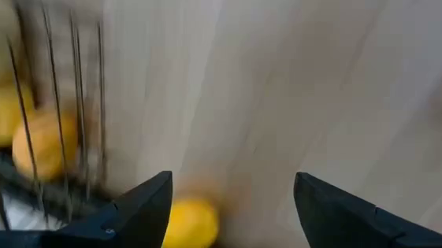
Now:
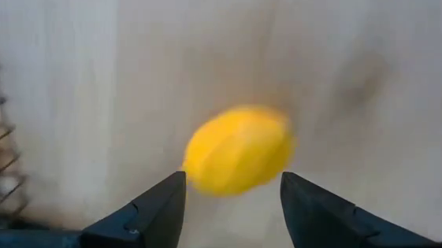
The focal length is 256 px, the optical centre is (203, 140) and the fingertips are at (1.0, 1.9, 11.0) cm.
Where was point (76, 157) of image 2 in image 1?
[157, 140]
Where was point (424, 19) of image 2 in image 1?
out of view
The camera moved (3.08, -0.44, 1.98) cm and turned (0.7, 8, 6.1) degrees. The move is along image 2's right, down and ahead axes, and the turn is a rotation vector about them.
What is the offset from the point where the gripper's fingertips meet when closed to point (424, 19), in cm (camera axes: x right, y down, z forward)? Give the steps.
In image 1: out of view, so can't triangulate
Estimated depth ≈ 13.3 cm
Right of the camera ≈ 11.6 cm
Down from the camera ≈ -6.4 cm
From the fingertips = (right, down, depth) - fingertips = (11.6, -6.4, 13.3) - (1.0, 1.9, 11.0) = (10.6, -8.3, 2.3) cm
Would the fingertips close on that exact spot? no
